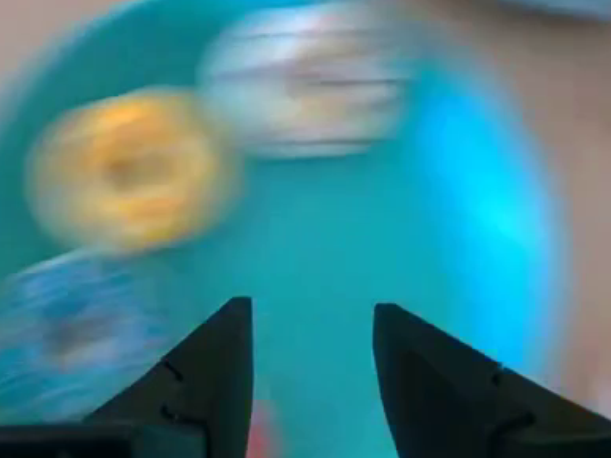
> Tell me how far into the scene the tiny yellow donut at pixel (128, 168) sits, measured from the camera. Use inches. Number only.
7.1
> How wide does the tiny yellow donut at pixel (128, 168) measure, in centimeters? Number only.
6.7
